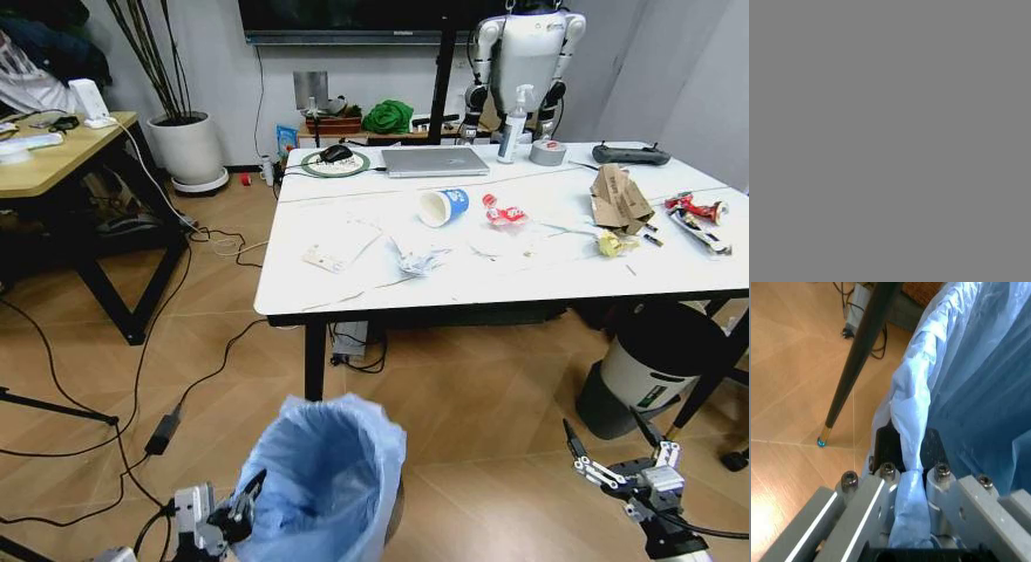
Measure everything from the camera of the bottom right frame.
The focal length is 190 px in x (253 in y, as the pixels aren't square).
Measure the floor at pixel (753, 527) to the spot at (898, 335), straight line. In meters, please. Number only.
0.934

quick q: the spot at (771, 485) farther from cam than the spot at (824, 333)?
no

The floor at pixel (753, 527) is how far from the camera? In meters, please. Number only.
0.526

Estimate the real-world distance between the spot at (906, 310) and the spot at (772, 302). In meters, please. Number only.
0.651

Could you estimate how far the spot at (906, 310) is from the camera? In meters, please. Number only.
1.053

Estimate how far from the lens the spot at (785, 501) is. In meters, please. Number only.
0.581

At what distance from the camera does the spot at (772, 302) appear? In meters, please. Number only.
0.798

